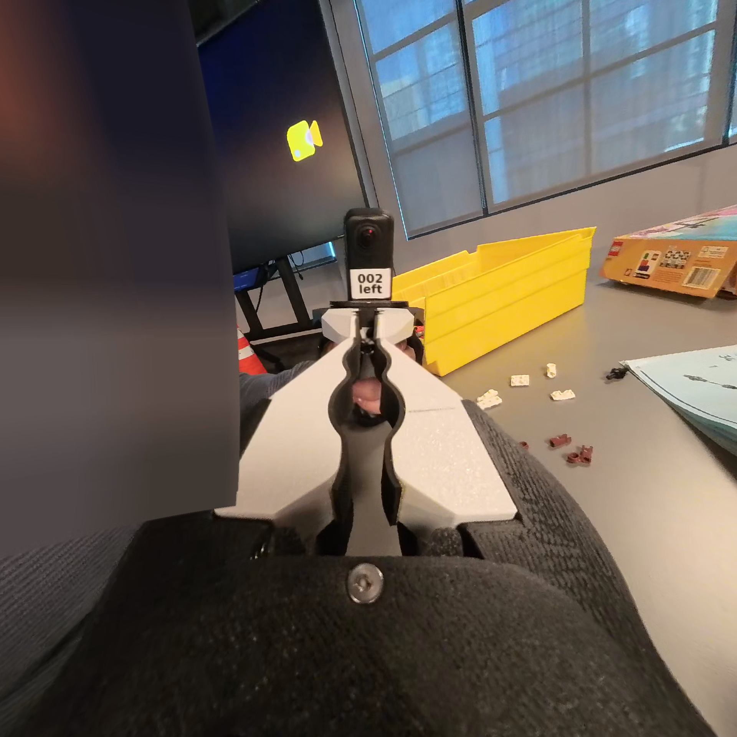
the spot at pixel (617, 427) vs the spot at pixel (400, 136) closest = the spot at pixel (617, 427)
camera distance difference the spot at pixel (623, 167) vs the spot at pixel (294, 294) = 0.4 m
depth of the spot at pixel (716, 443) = 0.2 m
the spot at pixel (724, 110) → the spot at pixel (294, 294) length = 3.1 m
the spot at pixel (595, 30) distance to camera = 2.1 m
